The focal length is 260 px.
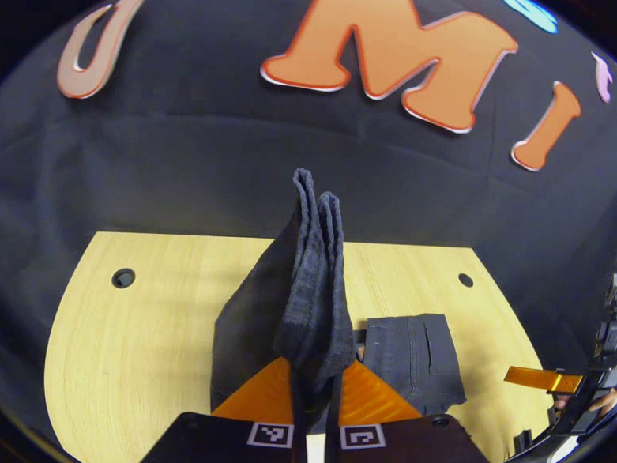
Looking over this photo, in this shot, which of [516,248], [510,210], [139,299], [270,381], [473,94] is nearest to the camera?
[270,381]

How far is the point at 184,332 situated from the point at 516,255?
1.02m

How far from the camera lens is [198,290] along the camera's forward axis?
0.43 metres

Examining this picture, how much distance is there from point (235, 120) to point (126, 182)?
267mm

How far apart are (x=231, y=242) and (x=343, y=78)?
1.432 feet

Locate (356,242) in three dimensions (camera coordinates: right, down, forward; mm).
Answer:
(122, 30, 633)

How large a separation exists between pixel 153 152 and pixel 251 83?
218mm

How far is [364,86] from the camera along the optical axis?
0.32 meters

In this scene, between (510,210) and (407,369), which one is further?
(510,210)

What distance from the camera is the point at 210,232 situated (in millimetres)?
554

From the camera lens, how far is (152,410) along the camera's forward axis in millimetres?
222

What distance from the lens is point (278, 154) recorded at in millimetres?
420

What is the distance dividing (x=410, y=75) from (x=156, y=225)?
603 millimetres

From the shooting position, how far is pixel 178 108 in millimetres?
318

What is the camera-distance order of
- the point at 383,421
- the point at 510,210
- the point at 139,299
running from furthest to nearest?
the point at 510,210
the point at 139,299
the point at 383,421

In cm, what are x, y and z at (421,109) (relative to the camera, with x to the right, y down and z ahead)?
(18.3, -23.5, 34.5)

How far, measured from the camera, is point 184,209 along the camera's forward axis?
0.49 m

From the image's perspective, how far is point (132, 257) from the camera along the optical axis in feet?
1.48

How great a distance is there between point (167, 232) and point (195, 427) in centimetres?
56.7

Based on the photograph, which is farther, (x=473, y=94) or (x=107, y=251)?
(x=107, y=251)

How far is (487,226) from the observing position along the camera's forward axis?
609 mm

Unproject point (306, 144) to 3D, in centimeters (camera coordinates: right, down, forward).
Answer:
(-0.5, -16.9, 41.2)
